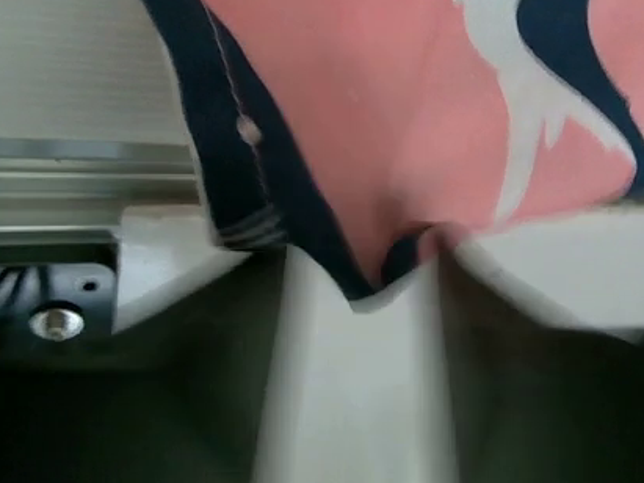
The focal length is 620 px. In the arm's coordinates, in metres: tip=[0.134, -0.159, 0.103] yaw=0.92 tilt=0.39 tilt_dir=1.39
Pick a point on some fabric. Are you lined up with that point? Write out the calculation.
Fabric: pixel (425, 33)
Going straight down, the gripper lands at: (292, 81)
Offset right in the image ≈ 0.044 m
Offset up in the image ≈ 0.012 m
Image right, in the arm's axes = (cos(yaw), sin(yaw)) = (cos(0.92), sin(0.92)) = (0.606, 0.796)
Image up, in the arm's axes = (-sin(yaw), cos(yaw)) = (-0.796, 0.606)
Move = offset right * image right + offset up * image up = 0.044 * (0.606, 0.796) + 0.012 * (-0.796, 0.606) = (0.017, 0.042) m
Goal = tip + move = (0.134, -0.159) + (0.017, 0.042) = (0.151, -0.117) m
Length of the move = sqrt(0.017^2 + 0.042^2) = 0.045 m
Lined up (within 0.02 m)? 0.045 >= 0.02, so no
